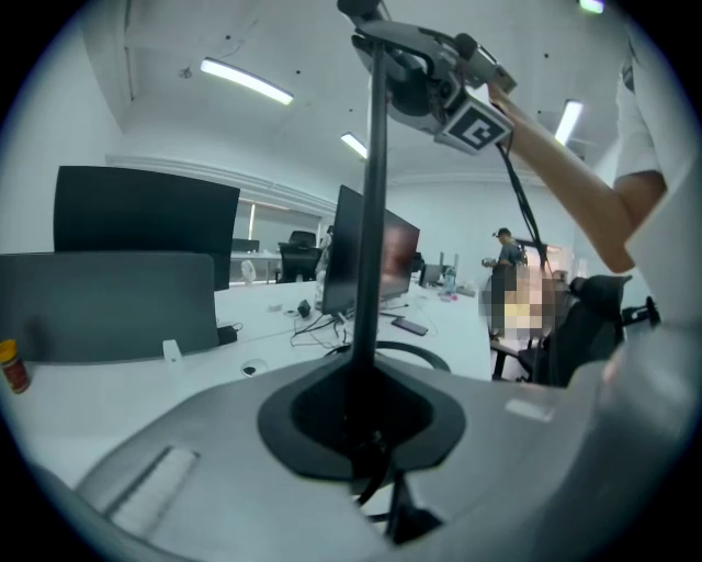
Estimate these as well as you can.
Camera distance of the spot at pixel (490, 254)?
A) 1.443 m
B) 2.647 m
B
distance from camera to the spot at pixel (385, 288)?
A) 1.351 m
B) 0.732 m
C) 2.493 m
B
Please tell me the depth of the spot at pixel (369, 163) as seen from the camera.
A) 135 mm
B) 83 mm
B
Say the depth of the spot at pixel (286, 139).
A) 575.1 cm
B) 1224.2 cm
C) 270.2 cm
C
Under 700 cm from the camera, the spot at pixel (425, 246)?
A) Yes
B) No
A
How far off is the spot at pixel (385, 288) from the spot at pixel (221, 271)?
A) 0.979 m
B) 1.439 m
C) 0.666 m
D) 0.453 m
C
